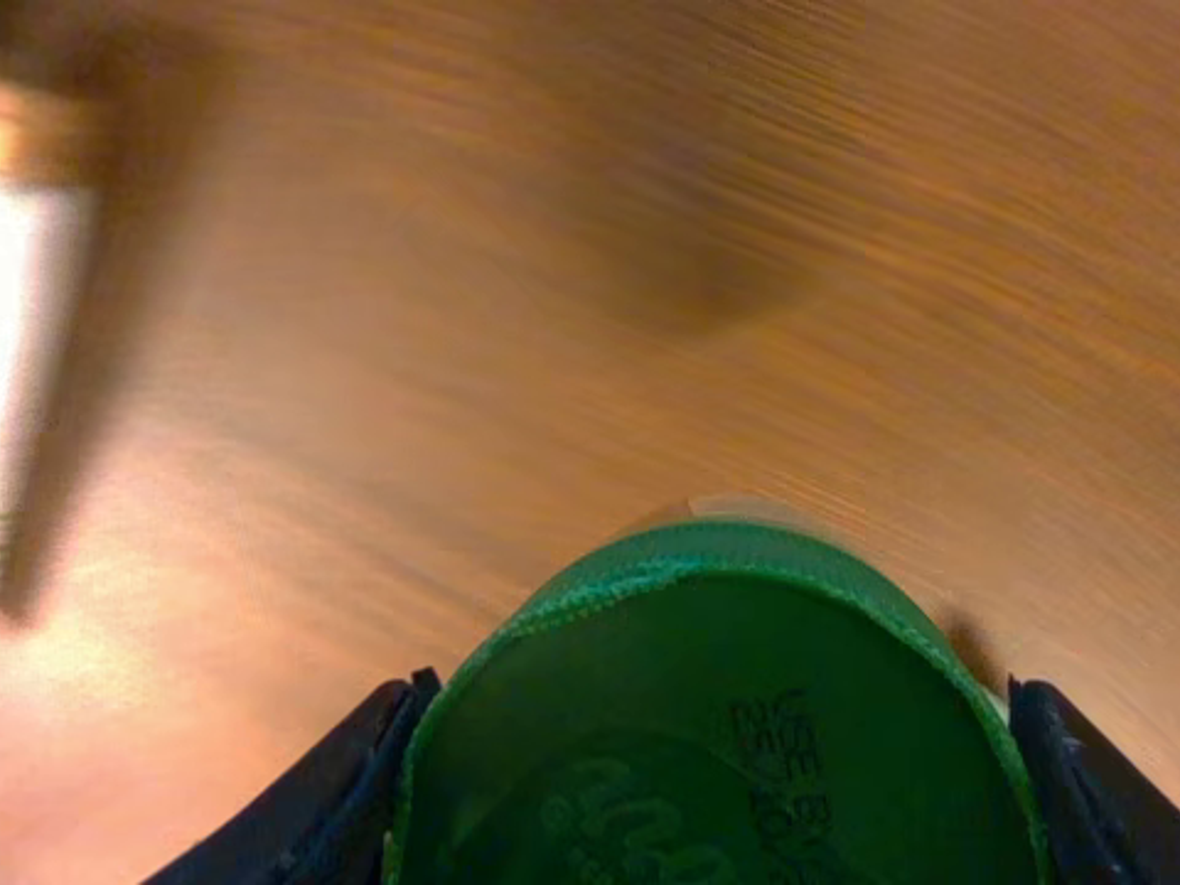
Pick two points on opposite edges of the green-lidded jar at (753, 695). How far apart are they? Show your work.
Real size ≈ 5.1 cm
Edge pixels: (441, 695), (984, 695)
Size in the image = 984 - 441 = 543 px
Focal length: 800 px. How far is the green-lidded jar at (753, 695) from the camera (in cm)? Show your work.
Depth = focal length × real size / size in the image = 800 × 5.1 / 543 = 7.5 cm
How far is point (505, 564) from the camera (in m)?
0.268
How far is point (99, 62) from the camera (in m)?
0.269
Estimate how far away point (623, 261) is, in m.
0.247
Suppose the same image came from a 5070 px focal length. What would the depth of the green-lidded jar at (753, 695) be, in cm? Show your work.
Depth = focal length × real size / size in the image = 5070 × 5.1 / 543 = 47.6 cm
